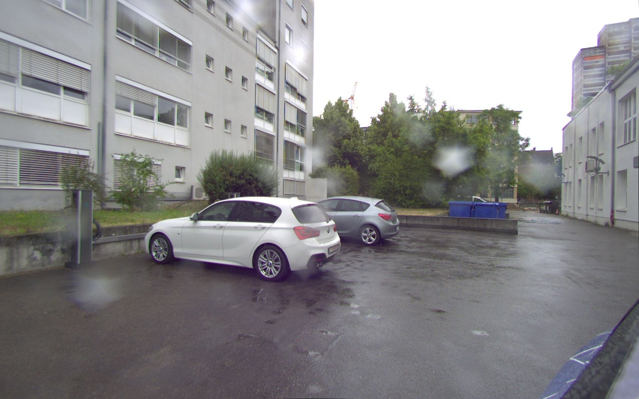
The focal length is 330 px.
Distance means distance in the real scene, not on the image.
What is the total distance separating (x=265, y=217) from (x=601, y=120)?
2762 cm

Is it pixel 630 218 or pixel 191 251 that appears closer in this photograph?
pixel 191 251

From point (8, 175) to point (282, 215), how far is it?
32.1 feet

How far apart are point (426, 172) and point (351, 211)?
1402 cm

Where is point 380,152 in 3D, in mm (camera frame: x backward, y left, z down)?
(-26326, -5241, -3338)

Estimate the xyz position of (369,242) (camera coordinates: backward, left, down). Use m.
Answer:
(-10.27, -1.68, 1.41)

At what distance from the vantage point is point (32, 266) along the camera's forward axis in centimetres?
593

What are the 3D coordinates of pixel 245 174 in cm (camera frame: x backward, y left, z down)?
(-1362, 286, -86)

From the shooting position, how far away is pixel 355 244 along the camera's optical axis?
1033cm

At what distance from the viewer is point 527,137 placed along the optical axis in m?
47.3

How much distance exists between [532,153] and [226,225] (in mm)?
53305

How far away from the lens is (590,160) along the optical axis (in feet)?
77.1

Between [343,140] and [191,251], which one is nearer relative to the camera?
[191,251]

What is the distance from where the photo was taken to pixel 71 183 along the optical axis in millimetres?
8235

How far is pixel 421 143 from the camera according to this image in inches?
916

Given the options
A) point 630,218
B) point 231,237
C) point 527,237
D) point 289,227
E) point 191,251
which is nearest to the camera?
point 289,227

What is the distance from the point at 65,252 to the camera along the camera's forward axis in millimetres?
6440

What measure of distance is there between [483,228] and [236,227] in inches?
448

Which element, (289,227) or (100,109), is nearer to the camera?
(289,227)

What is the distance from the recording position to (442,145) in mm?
22055

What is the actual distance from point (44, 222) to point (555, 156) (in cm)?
9540

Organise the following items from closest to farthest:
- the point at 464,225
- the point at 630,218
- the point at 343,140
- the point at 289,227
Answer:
the point at 289,227 → the point at 464,225 → the point at 630,218 → the point at 343,140

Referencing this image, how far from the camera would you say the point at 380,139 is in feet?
132
